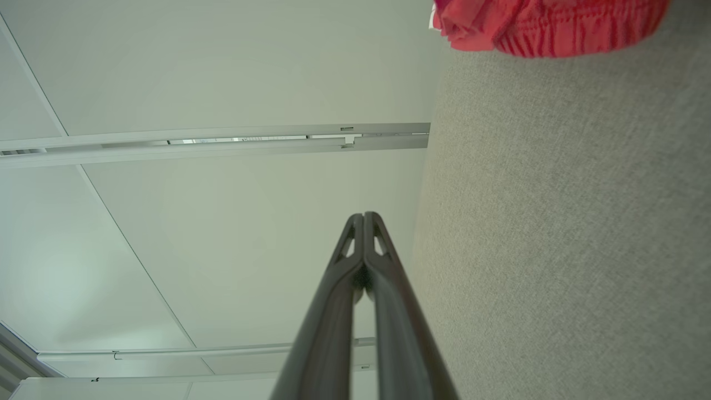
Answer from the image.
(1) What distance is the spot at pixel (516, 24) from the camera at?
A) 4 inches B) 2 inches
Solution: A
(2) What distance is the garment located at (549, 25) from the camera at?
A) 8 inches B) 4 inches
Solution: B
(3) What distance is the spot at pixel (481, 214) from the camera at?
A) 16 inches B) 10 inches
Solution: B
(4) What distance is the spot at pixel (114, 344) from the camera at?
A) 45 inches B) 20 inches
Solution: A
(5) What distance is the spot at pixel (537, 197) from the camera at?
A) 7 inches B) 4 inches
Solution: A
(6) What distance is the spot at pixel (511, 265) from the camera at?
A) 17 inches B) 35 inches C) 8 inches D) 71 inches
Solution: C
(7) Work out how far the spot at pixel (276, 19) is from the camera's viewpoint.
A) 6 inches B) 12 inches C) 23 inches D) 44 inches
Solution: C
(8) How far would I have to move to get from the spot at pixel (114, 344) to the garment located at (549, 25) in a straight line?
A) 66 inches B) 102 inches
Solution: A
